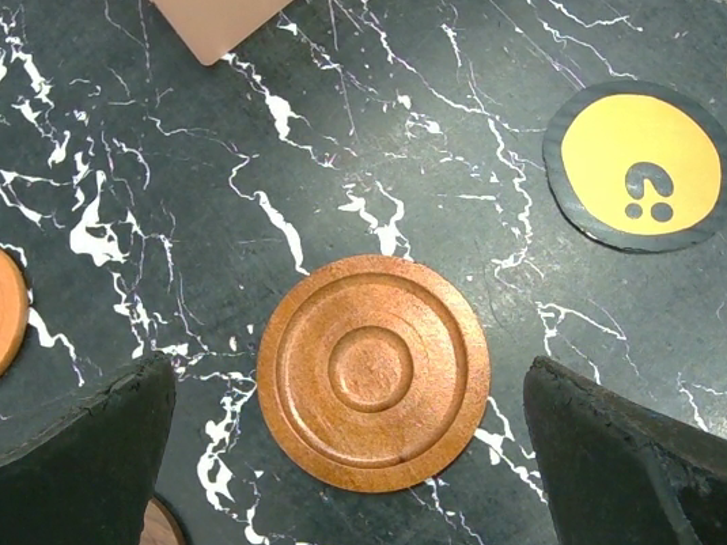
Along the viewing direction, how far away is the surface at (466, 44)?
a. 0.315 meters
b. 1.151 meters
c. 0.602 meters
a. 0.315 meters
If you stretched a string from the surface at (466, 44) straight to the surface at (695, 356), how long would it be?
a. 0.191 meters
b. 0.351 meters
a. 0.191 meters
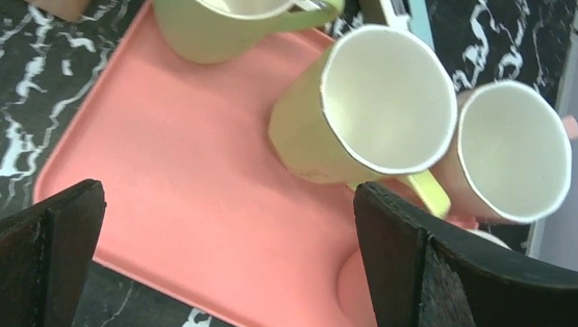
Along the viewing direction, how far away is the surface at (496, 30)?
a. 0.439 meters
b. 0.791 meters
a. 0.439 meters
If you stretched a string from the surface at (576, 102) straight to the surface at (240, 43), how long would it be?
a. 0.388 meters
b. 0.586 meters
a. 0.388 meters
